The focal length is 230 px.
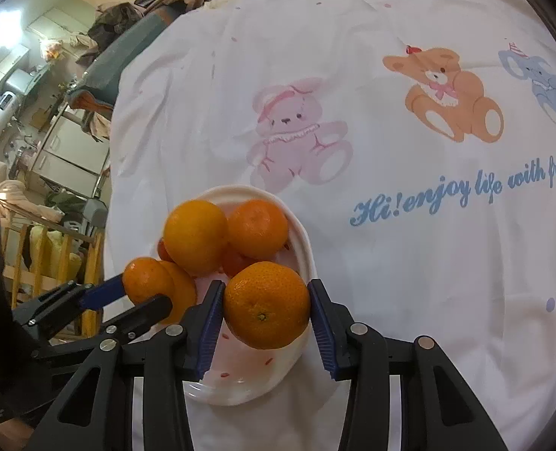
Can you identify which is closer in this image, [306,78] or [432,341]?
[432,341]

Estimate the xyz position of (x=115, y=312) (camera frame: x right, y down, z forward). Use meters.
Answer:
(-0.217, 0.118, 0.240)

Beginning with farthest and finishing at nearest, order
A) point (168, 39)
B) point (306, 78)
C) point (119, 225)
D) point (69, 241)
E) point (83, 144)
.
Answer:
point (83, 144), point (69, 241), point (168, 39), point (119, 225), point (306, 78)

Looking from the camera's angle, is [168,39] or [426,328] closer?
[426,328]

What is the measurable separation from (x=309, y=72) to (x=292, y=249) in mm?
206

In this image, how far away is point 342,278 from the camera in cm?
15.7

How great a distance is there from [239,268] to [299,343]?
0.251 feet

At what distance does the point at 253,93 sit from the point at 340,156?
0.161 metres

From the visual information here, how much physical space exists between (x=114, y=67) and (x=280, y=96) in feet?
1.396

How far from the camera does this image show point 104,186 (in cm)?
182.5

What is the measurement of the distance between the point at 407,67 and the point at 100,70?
0.545 m

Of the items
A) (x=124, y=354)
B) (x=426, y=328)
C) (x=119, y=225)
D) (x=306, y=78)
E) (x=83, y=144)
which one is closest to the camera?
(x=124, y=354)

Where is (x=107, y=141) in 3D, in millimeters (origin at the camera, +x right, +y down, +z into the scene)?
(-1936, -973, 2009)

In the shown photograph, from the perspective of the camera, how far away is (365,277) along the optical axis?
0.148 meters

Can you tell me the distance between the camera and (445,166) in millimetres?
131

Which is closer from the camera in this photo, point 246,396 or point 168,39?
point 246,396

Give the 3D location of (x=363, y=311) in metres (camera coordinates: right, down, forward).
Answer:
(0.058, 0.057, 0.141)

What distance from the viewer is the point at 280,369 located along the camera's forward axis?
0.135 m

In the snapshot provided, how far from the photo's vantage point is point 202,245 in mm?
181

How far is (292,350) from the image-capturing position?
0.452 ft

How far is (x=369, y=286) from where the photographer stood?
0.144 metres

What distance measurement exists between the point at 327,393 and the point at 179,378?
4.71 inches

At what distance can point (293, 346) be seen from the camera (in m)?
0.138
